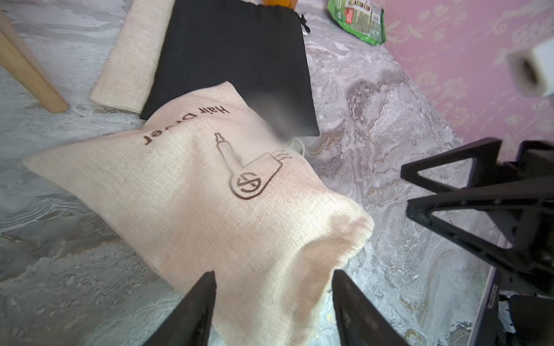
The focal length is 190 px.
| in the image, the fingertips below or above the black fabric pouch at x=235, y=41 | below |
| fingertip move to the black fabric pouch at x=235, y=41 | 2 in left, 5 in up, 11 in forward |
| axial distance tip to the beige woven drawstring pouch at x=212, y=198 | 2 in |
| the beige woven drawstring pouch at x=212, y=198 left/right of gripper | left |
